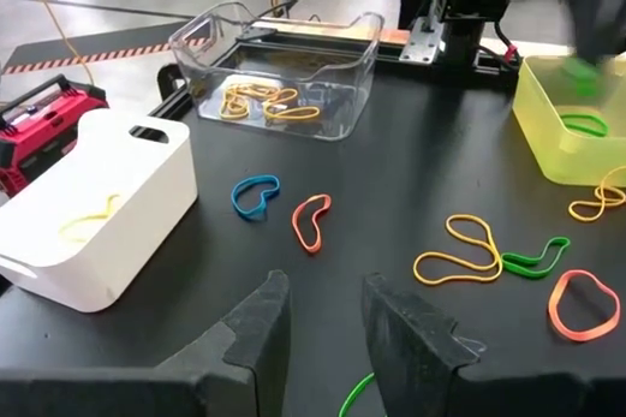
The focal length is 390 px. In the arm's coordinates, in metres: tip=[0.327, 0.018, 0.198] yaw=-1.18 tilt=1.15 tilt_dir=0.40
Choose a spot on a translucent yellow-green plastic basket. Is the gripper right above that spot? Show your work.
Translucent yellow-green plastic basket: pixel (578, 156)
Spot straight below the gripper: below the image
Gap right in the image ≈ 0.277 m
Gap up in the image ≈ 0.262 m
Image right, in the arm's axes = (cos(yaw), sin(yaw)) = (cos(-1.18), sin(-1.18)) = (0.381, -0.925)
Image up, in the arm's axes = (-sin(yaw), cos(yaw)) = (0.925, 0.381)
Move = gap right × image right + gap up × image up = 0.277 × (0.381, -0.925) + 0.262 × (0.925, 0.381) = (0.348, -0.156) m
New position = tip + move = (0.327, 0.018) + (0.348, -0.156) = (0.675, -0.138) m
Distance to move = √(0.348² + (-0.156)²) = 0.381 m
Lined up (within 0.02 m)? 0.381 ≥ 0.02, so no
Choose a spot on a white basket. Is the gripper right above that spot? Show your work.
White basket: pixel (78, 274)
Spot straight below the gripper: below the image
Gap right in the image ≈ -0.179 m
Gap up in the image ≈ 0.118 m
Image right, in the arm's axes = (cos(yaw), sin(yaw)) = (cos(-1.18), sin(-1.18)) = (0.381, -0.925)
Image up, in the arm's axes = (-sin(yaw), cos(yaw)) = (0.925, 0.381)
Move = gap right × image right + gap up × image up = -0.179 × (0.381, -0.925) + 0.118 × (0.925, 0.381) = (0.041, 0.211) m
New position = tip + move = (0.327, 0.018) + (0.041, 0.211) = (0.368, 0.229) m
Distance to move = √(0.041² + 0.211²) = 0.215 m
Lined up (within 0.02 m)? 0.215 ≥ 0.02, so no
